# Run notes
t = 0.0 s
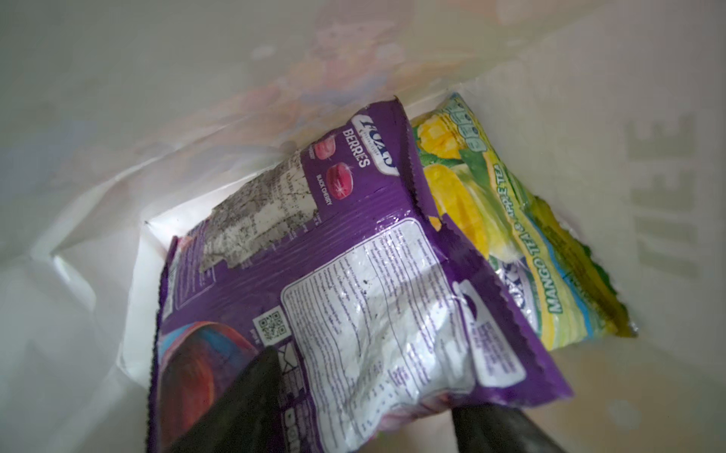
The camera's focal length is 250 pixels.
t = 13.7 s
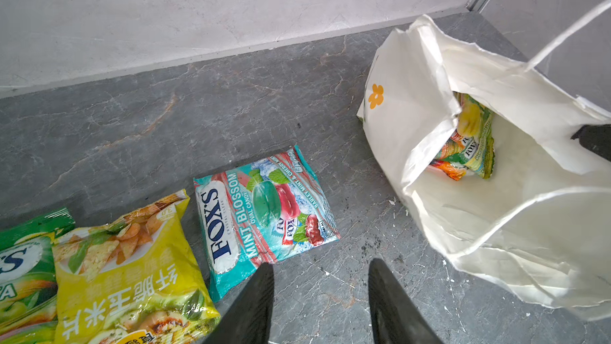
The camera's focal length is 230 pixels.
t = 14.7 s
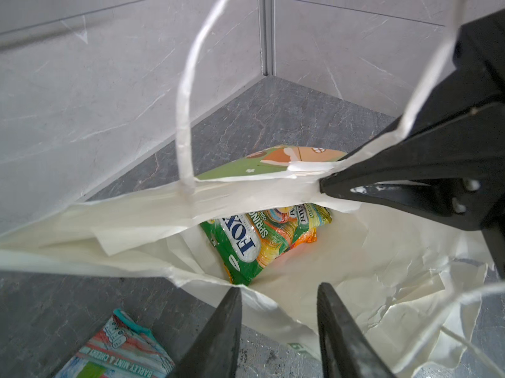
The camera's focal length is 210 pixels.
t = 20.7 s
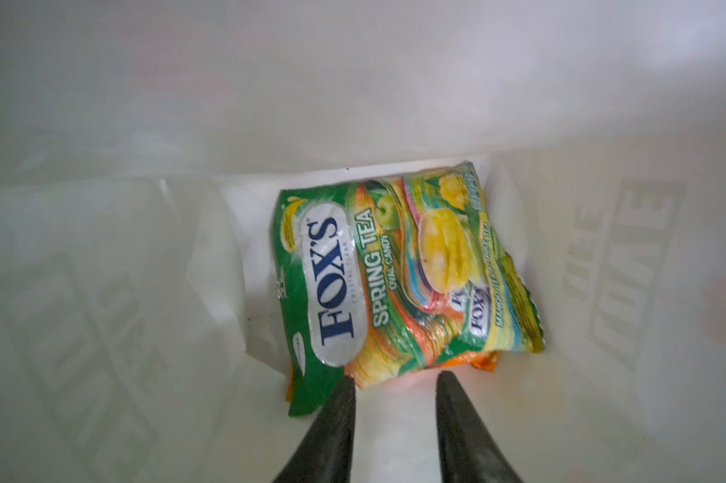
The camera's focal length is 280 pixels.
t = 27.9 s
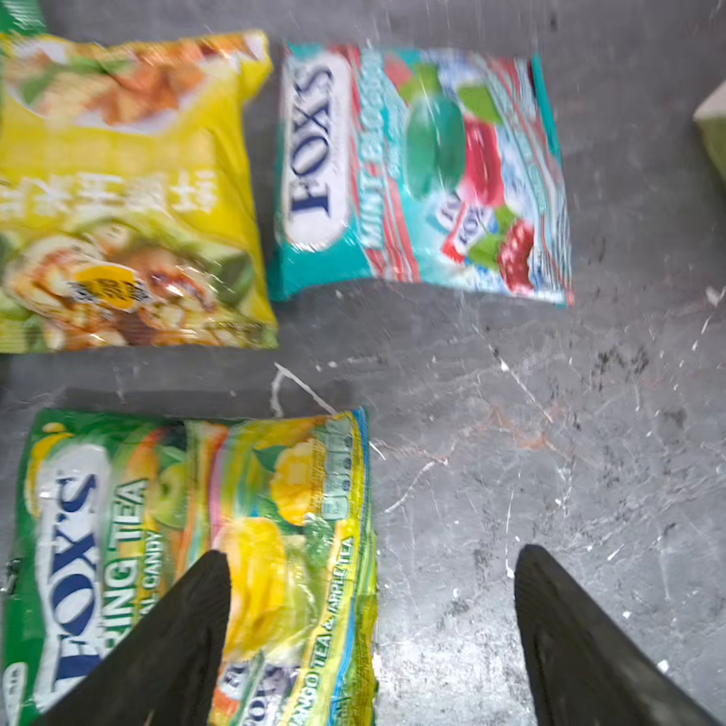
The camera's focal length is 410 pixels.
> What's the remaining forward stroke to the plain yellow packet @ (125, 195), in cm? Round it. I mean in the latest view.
11
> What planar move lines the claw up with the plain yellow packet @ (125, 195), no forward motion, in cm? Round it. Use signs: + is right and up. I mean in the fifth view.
(-10, +6)
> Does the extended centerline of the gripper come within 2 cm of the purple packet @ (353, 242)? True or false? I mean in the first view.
False
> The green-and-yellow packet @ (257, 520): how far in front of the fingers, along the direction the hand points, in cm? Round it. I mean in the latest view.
5
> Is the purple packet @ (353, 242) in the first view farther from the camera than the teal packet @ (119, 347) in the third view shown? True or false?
False
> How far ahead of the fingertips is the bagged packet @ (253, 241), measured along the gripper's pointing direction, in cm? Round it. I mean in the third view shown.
10
